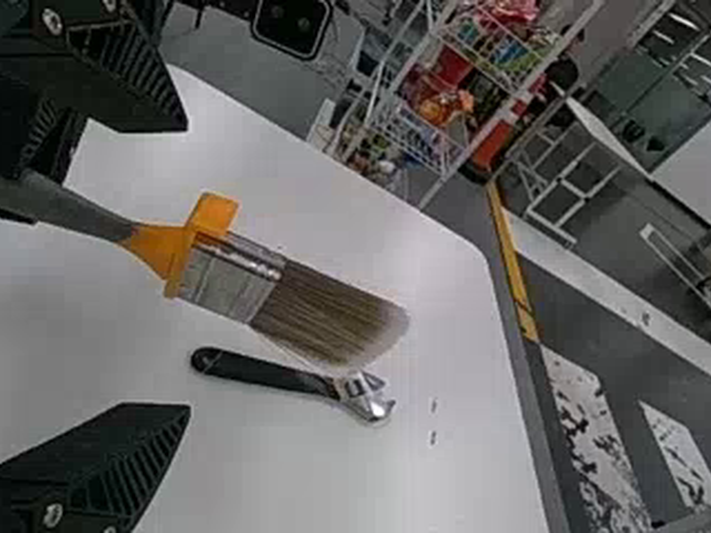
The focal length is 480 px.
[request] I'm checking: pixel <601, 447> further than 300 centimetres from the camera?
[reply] nope
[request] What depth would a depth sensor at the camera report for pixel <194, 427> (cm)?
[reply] 35
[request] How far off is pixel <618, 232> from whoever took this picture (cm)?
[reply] 483
